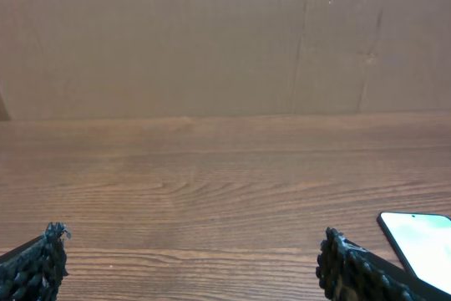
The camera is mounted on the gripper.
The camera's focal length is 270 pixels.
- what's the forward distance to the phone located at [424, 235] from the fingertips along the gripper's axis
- Roughly 15.3 cm ahead of the tips.
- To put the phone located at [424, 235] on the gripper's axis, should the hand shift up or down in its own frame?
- It's down.
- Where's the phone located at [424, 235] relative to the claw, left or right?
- The phone located at [424, 235]? right.
